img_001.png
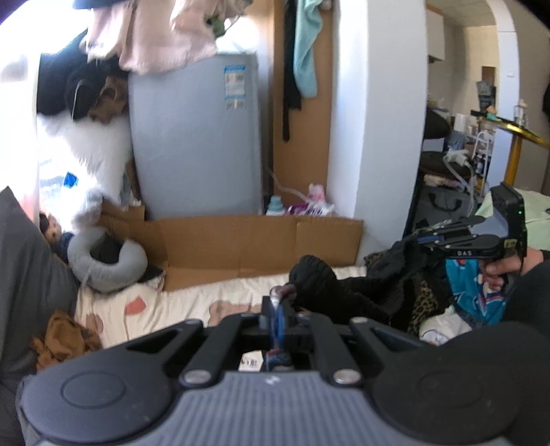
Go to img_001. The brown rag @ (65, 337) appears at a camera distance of 0.466 m.
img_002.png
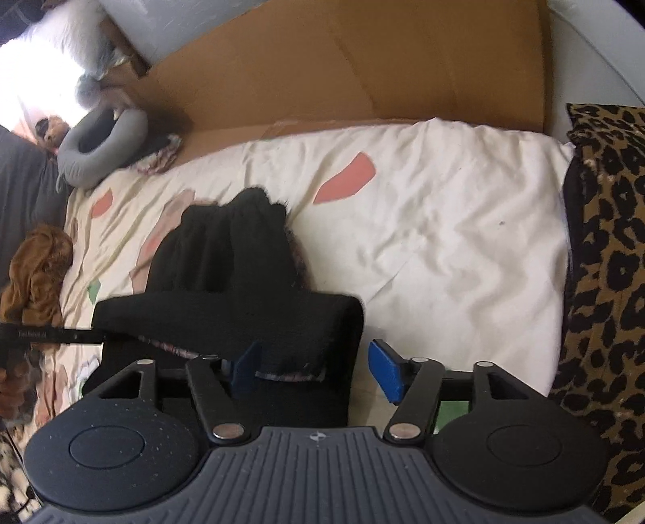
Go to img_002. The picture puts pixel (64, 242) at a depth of 0.553 m.
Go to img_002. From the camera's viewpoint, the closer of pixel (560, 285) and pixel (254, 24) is pixel (560, 285).
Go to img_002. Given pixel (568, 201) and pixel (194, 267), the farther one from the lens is pixel (194, 267).
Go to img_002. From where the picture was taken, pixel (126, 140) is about 0.550 m away.
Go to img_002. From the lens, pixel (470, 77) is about 0.239 m away.
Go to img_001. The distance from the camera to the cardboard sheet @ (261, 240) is 0.917 m.
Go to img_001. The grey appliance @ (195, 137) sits 0.757 m from the camera.
